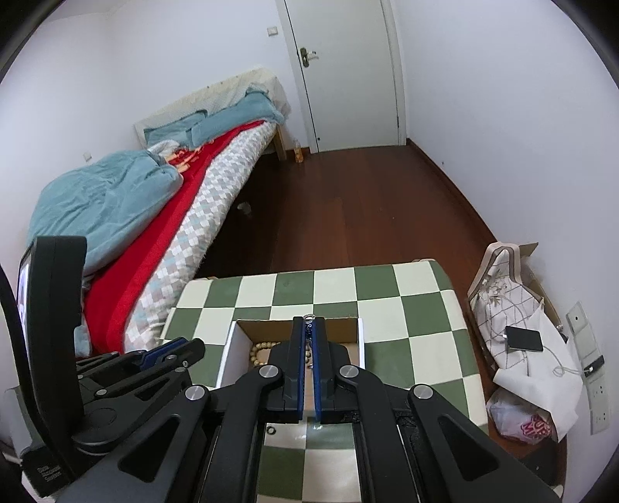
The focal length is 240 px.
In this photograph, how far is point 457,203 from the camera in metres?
1.266

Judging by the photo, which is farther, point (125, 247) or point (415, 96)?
point (415, 96)

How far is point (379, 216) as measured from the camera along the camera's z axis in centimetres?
128.7

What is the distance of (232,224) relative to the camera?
4.912 ft

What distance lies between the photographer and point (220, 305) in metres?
0.451

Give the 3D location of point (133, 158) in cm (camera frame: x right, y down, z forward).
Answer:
(-80.9, -48.6, 80.5)

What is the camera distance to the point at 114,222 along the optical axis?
23.46 inches

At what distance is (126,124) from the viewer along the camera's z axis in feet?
5.533

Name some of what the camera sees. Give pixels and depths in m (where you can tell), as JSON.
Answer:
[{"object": "silver chain", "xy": [308, 319]}, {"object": "door", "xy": [348, 73], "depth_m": 1.546}, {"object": "bed", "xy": [163, 216], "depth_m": 0.698}]

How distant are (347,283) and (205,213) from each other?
0.559 meters

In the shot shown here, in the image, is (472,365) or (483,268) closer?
(472,365)

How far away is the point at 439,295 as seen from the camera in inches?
14.72

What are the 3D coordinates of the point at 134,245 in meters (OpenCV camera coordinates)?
(-0.543, -0.057, 0.605)

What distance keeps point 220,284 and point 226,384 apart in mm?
257

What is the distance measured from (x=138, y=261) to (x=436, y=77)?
71.47 inches

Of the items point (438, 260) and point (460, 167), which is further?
point (460, 167)

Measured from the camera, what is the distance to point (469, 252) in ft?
3.273

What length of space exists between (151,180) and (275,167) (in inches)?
57.92
